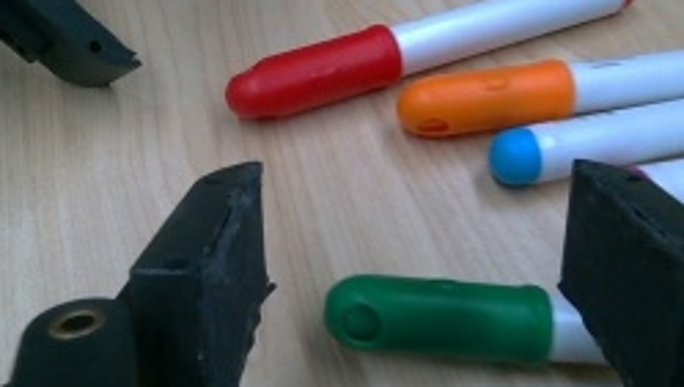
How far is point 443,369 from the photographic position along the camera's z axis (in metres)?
0.134

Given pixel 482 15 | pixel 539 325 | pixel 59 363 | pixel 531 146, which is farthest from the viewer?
pixel 482 15

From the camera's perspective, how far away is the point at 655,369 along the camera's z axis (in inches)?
2.88

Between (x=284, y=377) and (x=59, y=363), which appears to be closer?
(x=59, y=363)

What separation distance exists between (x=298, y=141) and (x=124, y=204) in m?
0.047

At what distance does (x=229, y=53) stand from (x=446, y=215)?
0.263 feet

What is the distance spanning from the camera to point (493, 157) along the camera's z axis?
0.152 meters

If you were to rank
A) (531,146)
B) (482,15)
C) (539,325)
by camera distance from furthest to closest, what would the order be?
1. (482,15)
2. (531,146)
3. (539,325)

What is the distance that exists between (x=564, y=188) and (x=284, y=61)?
0.082m

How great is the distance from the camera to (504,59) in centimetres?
18.0

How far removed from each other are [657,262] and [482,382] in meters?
0.070

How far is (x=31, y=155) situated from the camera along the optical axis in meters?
0.156

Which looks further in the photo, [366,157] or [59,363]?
[366,157]

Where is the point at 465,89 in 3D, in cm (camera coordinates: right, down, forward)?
(3.2, -2.7, 15.4)

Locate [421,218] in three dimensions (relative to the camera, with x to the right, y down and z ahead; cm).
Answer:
(2.0, 0.6, 15.2)

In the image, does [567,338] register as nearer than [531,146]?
Yes

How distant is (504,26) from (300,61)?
63mm

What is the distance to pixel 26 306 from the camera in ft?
0.448

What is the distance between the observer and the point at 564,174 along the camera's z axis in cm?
15.1

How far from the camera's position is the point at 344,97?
16.3 cm

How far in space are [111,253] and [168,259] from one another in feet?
0.268

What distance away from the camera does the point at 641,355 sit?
0.076 metres

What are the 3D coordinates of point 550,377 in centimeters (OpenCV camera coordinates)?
(4.7, 4.1, 13.4)
